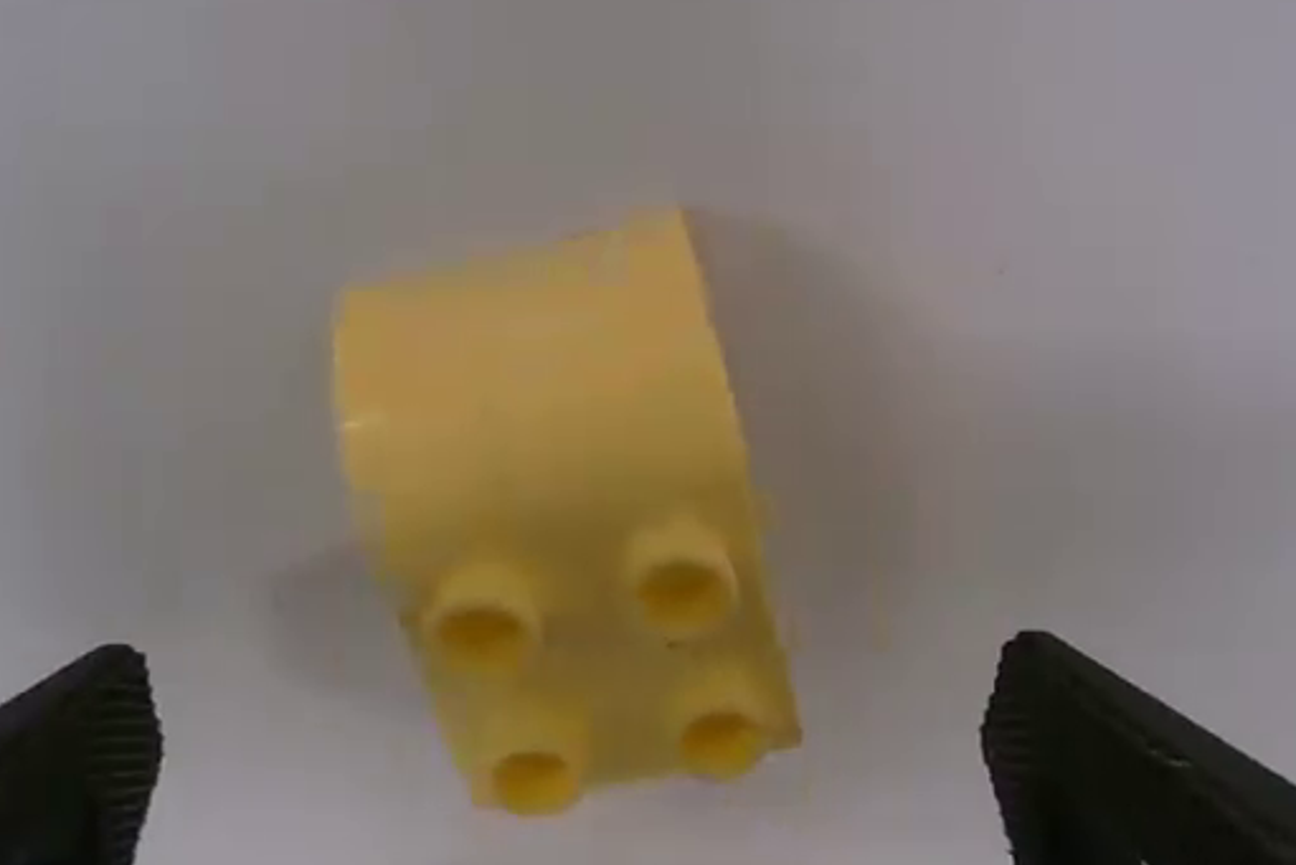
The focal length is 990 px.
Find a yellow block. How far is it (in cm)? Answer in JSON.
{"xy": [561, 455], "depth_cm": 7.9}
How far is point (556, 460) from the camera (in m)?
0.079
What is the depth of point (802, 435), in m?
0.104
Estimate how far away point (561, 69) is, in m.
0.088
